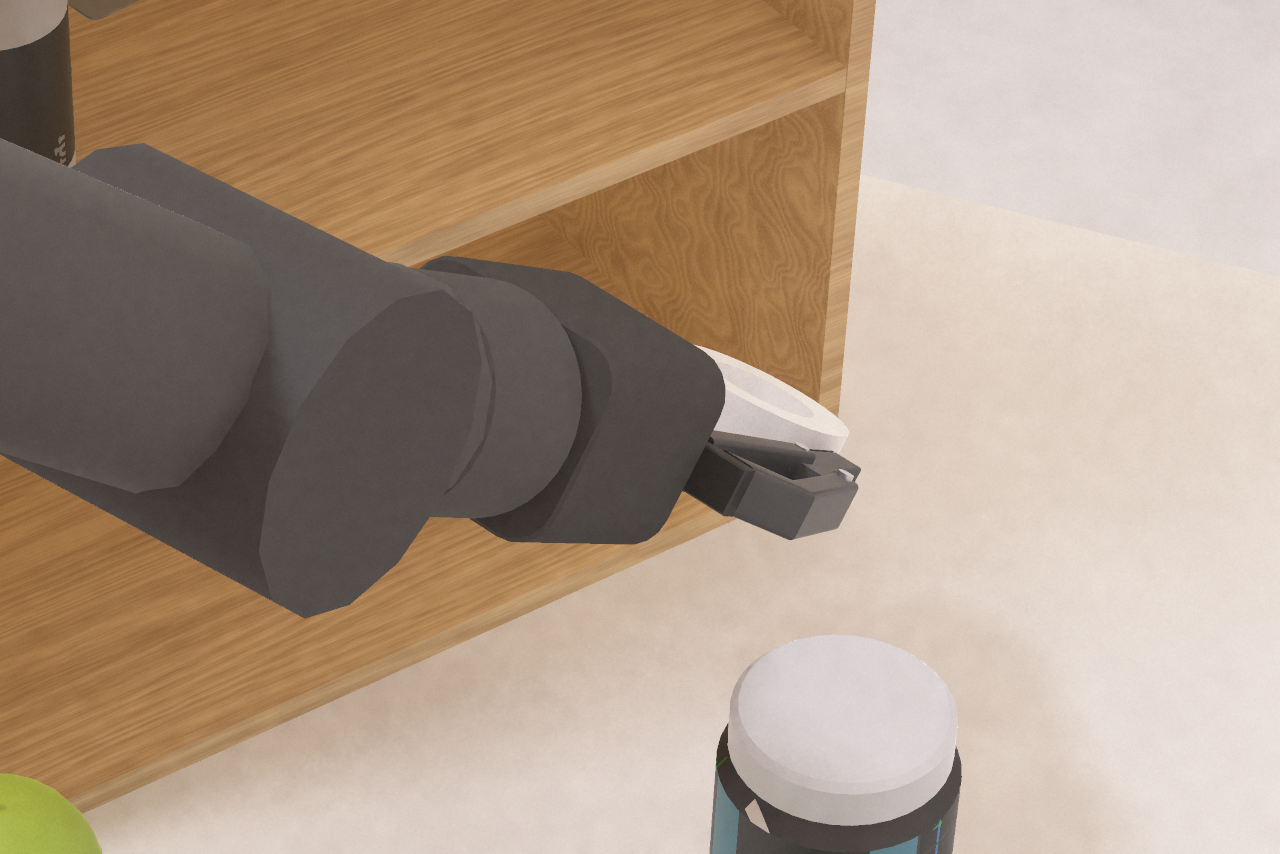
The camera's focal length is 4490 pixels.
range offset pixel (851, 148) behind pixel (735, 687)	0.2 meters
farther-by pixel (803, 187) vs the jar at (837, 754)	0.2 meters
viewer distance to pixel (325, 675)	1.3 meters
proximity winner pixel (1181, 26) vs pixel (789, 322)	pixel (789, 322)
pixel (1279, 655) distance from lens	1.4 meters
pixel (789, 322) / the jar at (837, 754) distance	0.3 meters
